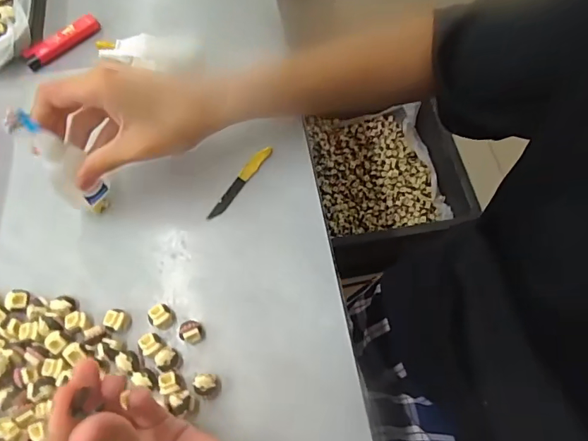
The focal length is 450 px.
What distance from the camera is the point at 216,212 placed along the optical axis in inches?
14.44

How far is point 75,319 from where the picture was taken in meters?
0.32

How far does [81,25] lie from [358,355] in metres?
0.43

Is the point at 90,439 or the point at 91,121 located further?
the point at 91,121

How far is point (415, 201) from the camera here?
1.05 m

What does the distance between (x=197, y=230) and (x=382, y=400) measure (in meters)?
0.26

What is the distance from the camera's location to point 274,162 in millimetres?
388

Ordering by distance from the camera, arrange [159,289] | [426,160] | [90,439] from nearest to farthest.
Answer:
[90,439] → [159,289] → [426,160]

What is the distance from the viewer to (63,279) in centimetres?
34.8

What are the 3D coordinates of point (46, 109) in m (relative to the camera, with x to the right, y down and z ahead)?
(-0.166, -0.074, 0.305)

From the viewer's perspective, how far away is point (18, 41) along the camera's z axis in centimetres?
42.0

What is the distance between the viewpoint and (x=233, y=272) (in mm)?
344

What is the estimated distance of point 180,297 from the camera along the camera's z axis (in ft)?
1.11

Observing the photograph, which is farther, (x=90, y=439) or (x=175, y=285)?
(x=175, y=285)

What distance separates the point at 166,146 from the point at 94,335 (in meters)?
0.14

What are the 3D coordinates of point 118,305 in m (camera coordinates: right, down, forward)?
(-0.133, 0.065, 0.337)

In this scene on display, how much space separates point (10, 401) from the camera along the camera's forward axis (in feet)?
0.95

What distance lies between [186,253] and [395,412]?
25.7 centimetres

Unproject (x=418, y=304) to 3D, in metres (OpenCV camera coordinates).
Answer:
(0.135, 0.092, 0.484)

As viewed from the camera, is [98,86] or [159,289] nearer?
[98,86]

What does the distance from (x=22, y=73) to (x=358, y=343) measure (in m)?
0.42

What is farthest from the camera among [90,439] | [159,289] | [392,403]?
[392,403]

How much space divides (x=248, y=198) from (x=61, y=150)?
0.460ft
